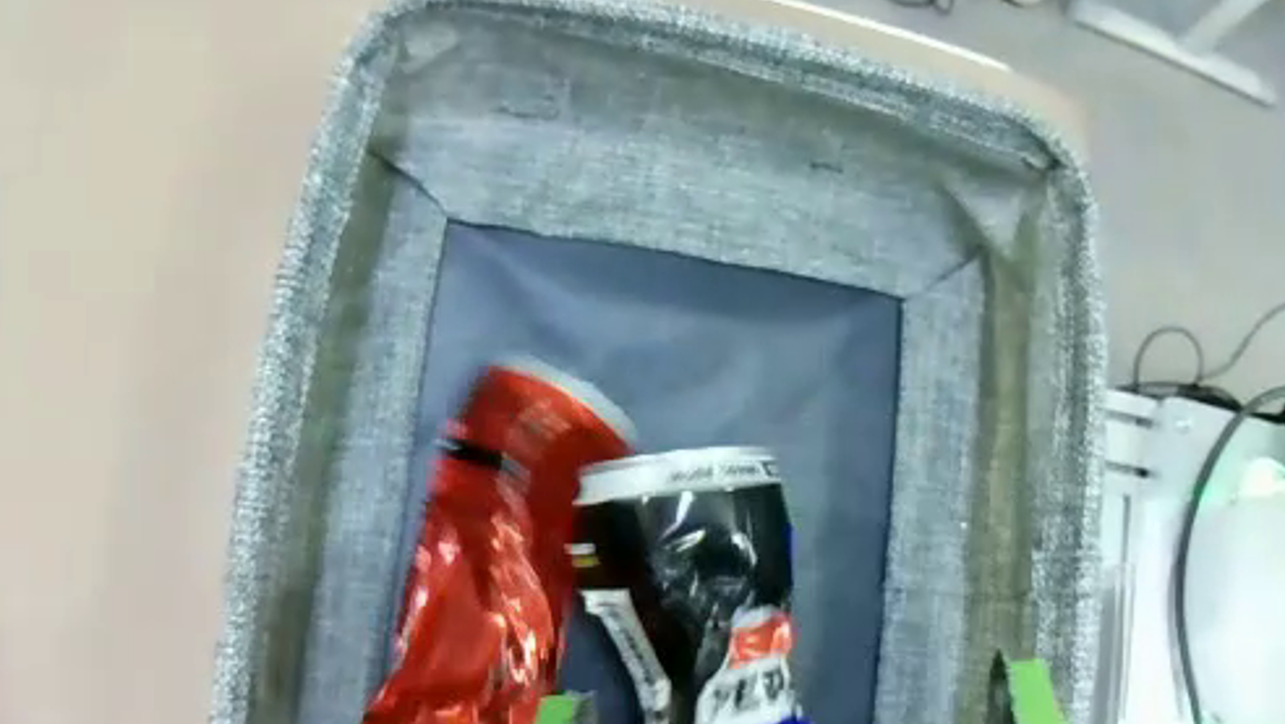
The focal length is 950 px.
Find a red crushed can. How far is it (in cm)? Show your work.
Location: (479, 618)
Edge pixels: (413, 562), (567, 612)
Size in pixels = √((567 - 413)² + (612 - 562)²) = 162 px
True size ≈ 4.6 cm
Depth = focal length × true size / size in pixels = 950 × 4.6 / 162 = 27.0 cm
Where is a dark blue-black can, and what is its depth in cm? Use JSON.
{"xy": [706, 683], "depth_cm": 22.9}
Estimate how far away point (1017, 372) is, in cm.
28.9
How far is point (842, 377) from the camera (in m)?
0.320
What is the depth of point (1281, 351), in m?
1.325
